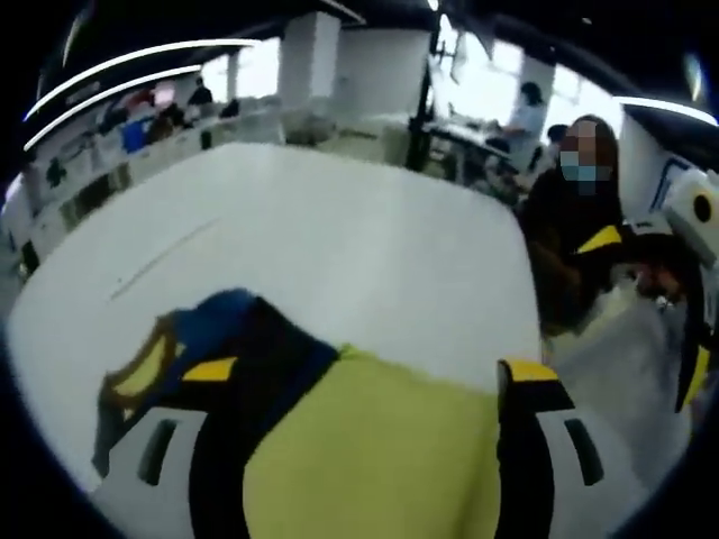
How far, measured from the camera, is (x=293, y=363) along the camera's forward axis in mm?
198

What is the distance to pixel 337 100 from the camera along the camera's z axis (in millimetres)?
3923

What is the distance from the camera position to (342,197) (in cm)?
48.1

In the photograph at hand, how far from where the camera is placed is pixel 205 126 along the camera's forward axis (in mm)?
1637

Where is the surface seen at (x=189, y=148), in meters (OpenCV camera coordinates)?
(-1.643, -1.043, 1.536)

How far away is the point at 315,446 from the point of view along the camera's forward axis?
0.483 feet

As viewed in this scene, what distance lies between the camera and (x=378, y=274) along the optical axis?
0.316m

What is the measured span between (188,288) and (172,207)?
12.27 inches

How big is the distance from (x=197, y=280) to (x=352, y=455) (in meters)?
0.283

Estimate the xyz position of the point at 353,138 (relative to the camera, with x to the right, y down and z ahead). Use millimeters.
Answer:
(-281, -2259, 3936)

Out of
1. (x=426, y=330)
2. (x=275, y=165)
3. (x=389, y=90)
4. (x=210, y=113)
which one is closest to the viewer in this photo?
(x=426, y=330)

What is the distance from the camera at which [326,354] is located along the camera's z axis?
211 mm

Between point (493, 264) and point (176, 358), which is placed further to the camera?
point (493, 264)

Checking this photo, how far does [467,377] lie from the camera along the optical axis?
21.1 cm

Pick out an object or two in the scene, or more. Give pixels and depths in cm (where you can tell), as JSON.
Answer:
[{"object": "yellow-green sheet", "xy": [372, 448], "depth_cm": 15.1}, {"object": "white table", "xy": [338, 236], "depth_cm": 37.3}, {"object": "blue garment", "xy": [208, 326], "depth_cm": 20.8}, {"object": "seated person", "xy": [573, 225]}]

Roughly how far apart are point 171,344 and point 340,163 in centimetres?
62.4

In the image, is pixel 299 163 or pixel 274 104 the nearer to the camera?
pixel 299 163

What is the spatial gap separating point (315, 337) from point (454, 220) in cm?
36.0
